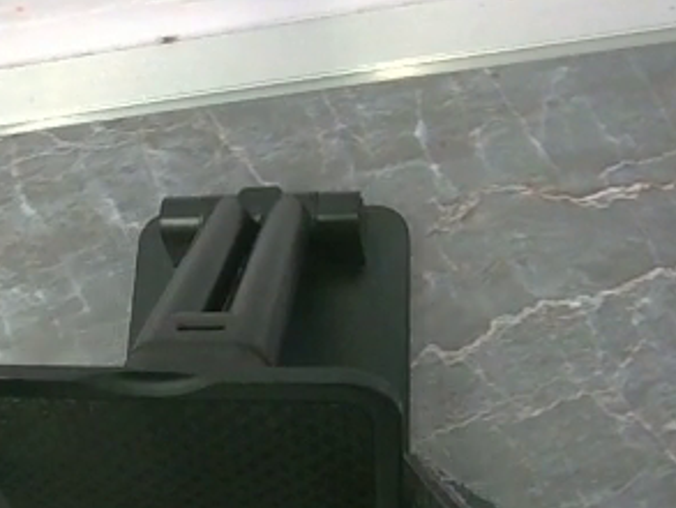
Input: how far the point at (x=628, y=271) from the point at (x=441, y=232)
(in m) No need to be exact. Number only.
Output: 0.05
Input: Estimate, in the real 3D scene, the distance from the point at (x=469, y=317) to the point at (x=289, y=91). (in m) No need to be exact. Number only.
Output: 0.08
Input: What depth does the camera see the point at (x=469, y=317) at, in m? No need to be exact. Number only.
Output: 0.23
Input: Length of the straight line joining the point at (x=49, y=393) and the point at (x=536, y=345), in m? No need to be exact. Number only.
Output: 0.14
